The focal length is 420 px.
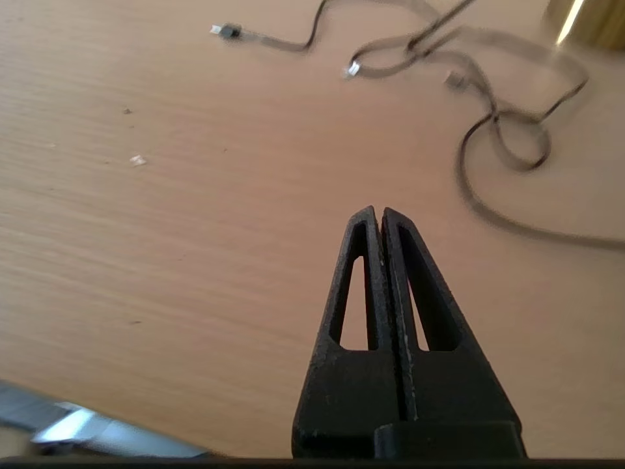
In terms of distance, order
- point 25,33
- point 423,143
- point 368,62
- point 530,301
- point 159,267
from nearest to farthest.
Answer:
point 530,301, point 159,267, point 423,143, point 368,62, point 25,33

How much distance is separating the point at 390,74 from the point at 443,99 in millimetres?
59

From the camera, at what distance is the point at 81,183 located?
349 millimetres

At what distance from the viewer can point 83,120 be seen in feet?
1.281

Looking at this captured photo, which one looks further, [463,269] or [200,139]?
[200,139]

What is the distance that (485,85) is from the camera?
381 millimetres

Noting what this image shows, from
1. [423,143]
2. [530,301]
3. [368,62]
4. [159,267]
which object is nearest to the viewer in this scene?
[530,301]

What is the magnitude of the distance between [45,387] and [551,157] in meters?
0.390

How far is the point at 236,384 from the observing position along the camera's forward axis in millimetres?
249

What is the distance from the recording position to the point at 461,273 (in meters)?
0.277

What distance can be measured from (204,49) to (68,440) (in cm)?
36.3

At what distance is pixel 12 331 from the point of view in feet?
0.922

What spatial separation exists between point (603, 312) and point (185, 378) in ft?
0.864

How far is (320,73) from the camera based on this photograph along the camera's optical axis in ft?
1.331

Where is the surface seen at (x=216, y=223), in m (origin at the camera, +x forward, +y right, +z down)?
(0.316, -0.070, -0.008)

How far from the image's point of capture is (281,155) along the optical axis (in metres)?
0.349

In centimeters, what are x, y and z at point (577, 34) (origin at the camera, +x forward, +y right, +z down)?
(41.5, 27.5, -20.8)

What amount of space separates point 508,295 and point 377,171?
13.5cm

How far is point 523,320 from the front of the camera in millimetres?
256

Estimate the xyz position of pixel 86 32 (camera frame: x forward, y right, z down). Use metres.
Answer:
(0.471, -0.243, -0.218)

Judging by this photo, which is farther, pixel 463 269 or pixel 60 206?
pixel 60 206

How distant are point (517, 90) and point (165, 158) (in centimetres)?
31.9

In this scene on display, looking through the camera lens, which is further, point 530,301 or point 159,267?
point 159,267
